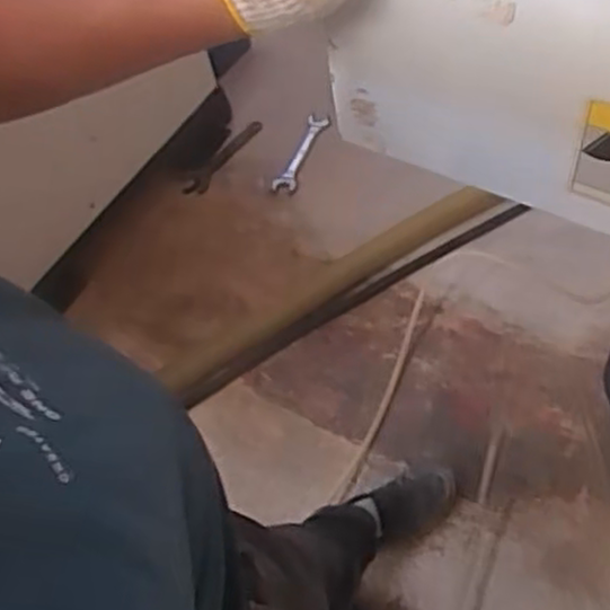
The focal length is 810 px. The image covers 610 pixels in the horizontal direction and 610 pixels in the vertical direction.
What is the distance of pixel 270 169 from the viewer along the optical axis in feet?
6.120

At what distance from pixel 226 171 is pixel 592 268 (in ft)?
2.737

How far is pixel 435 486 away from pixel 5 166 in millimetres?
954

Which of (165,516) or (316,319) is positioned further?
(316,319)

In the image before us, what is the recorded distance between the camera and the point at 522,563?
1.416 metres

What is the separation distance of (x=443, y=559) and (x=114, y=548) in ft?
3.947

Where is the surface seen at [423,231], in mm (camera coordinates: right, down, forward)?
(252, -158, 1723)

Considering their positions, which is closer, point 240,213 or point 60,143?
point 60,143

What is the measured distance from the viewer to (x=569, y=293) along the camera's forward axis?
1.593 meters

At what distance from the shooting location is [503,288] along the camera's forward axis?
1635 mm

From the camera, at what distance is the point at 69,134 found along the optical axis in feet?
4.809

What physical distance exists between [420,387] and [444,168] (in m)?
1.026

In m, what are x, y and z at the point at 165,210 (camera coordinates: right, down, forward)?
(-0.321, -0.219, 1.856)

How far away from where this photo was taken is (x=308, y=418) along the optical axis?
158.0 cm

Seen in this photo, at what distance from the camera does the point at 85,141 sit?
148.3 cm

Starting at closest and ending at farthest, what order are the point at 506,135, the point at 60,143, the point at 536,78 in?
the point at 536,78 → the point at 506,135 → the point at 60,143

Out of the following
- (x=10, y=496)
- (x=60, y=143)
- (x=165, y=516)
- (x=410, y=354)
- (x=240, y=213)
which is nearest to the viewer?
(x=10, y=496)

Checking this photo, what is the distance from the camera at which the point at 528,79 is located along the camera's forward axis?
1.622 ft

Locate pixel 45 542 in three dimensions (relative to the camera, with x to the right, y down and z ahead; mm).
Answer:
(-87, 78, 284)

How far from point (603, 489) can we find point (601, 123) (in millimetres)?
1113

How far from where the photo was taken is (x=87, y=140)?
1.481m

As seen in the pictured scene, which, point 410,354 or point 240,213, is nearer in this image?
point 410,354

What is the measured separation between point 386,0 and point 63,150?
3.636 feet
